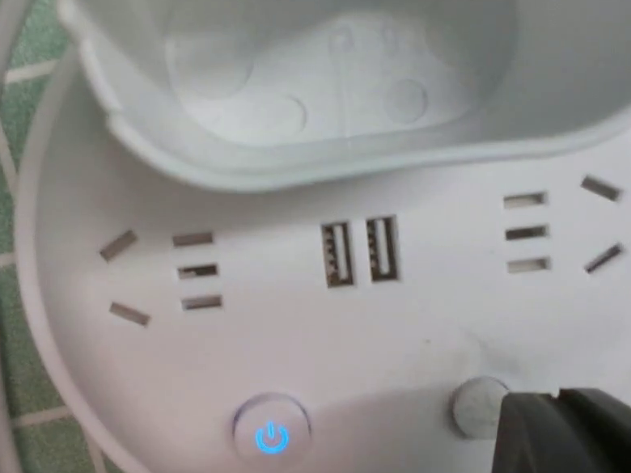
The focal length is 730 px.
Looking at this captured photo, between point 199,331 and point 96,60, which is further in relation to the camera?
point 199,331

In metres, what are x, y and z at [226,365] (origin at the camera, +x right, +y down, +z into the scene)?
(-0.018, 0.026, 0.144)

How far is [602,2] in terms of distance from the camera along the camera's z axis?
104 millimetres

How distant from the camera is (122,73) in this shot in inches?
3.71

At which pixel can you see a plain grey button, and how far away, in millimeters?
(474, 405), 148 millimeters

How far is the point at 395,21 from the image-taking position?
0.458ft

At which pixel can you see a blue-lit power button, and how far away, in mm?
(270, 436), 145 mm

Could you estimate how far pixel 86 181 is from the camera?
13.8 cm

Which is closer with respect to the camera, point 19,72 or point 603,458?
point 603,458

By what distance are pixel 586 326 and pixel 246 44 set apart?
0.286 feet

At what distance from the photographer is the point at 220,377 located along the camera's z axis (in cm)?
14.4

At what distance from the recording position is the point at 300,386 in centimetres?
14.6

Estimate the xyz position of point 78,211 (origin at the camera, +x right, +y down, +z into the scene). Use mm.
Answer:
(-45, -5, 139)

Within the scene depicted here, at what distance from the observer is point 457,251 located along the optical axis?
0.144 meters

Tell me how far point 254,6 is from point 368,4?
0.070 ft

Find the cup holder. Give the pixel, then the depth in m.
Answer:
(323, 67), 0.140 m

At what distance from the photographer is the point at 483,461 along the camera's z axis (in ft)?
0.498

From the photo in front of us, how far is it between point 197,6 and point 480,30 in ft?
0.173

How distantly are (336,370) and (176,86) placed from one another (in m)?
0.063

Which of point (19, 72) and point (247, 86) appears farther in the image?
point (19, 72)
